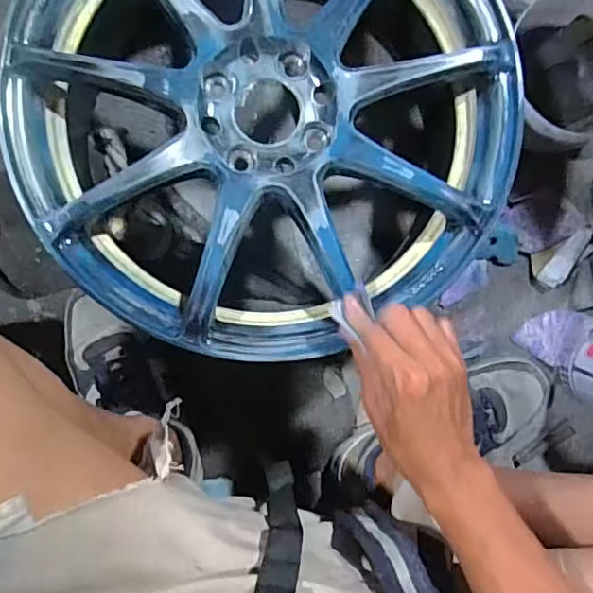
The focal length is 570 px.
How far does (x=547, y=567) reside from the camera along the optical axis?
0.374m

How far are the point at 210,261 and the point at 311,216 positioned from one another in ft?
0.305

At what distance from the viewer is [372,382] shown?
0.442 meters

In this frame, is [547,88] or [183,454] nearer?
[183,454]

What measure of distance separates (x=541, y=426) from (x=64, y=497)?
581 mm

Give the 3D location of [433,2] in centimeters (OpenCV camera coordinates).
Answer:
(12.5, -27.0, 53.0)

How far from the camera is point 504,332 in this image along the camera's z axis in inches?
27.39

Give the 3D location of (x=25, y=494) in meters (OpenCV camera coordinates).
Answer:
(-0.146, 0.106, 0.305)

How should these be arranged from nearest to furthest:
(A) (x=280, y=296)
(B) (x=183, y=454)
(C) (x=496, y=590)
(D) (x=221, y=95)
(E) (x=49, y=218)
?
(C) (x=496, y=590)
(E) (x=49, y=218)
(D) (x=221, y=95)
(B) (x=183, y=454)
(A) (x=280, y=296)

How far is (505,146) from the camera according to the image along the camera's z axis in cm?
50.1

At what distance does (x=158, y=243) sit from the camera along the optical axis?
646 mm

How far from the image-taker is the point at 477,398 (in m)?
0.645

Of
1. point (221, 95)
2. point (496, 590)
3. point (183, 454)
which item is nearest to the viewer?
point (496, 590)

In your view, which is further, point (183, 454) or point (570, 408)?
point (570, 408)

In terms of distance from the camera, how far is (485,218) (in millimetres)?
493

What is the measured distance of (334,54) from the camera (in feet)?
1.636

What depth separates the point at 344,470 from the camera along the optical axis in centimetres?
64.1

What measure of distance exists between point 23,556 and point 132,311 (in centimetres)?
21.2

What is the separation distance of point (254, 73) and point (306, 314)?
0.219 meters

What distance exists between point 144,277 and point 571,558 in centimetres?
40.4

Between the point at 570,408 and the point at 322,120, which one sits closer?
the point at 322,120

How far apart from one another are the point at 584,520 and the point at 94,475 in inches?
14.70

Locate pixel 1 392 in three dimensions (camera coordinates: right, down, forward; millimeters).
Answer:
(-159, 52, 306)
